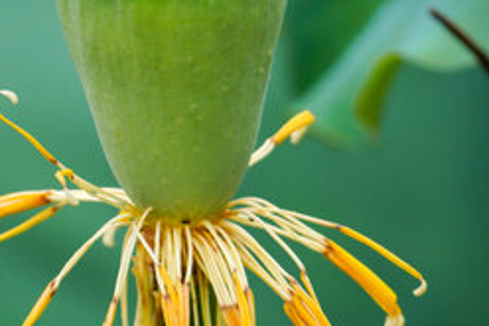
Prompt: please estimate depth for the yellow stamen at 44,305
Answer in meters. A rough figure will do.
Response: roughly 0.25 meters

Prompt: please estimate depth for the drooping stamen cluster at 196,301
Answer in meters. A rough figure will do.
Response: roughly 0.26 meters

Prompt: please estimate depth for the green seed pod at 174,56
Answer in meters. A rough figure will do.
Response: roughly 0.23 meters

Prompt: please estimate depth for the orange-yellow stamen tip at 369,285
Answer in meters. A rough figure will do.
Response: roughly 0.25 meters

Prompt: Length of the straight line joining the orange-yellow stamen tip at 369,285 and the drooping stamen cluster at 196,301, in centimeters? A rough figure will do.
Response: roughly 3 centimeters

